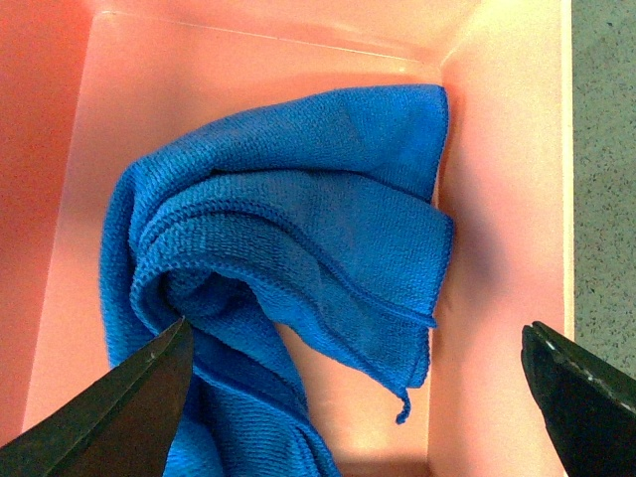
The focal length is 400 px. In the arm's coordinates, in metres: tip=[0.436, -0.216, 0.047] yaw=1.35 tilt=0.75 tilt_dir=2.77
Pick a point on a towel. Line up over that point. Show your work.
Towel: at (288, 214)
Spot straight below the gripper: (309, 330)
Gap right in the picture ~ -0.012 m
Gap up in the picture ~ 0.049 m
Picture right, in the arm's axes = (cos(yaw), sin(yaw)) = (cos(1.35), sin(1.35)) = (0.219, 0.976)
Picture up, in the arm's axes = (-sin(yaw), cos(yaw)) = (-0.976, 0.219)
Move = gap right * picture right + gap up * picture up = -0.012 * (0.219, 0.976) + 0.049 * (-0.976, 0.219) = (-0.050, -0.001) m
Goal = tip + move = (0.436, -0.216) + (-0.050, -0.001) = (0.386, -0.217) m
Length of the move = sqrt((-0.050)**2 + (-0.001)**2) = 0.050 m
Lined up before moving (within 0.02 m)? 0.050 >= 0.02, so no
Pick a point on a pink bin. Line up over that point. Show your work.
Pink bin: at (106, 79)
Spot straight below the gripper: (309, 330)
Gap right in the picture ~ -0.123 m
Gap up in the picture ~ 0.150 m
Picture right, in the arm's axes = (cos(yaw), sin(yaw)) = (cos(1.35), sin(1.35)) = (0.219, 0.976)
Picture up, in the arm's axes = (-sin(yaw), cos(yaw)) = (-0.976, 0.219)
Move = gap right * picture right + gap up * picture up = -0.123 * (0.219, 0.976) + 0.150 * (-0.976, 0.219) = (-0.173, -0.087) m
Goal = tip + move = (0.436, -0.216) + (-0.173, -0.087) = (0.263, -0.303) m
Length of the move = sqrt((-0.173)**2 + (-0.087)**2) = 0.194 m
Lined up before moving (within 0.02 m)? 0.194 >= 0.02, so no
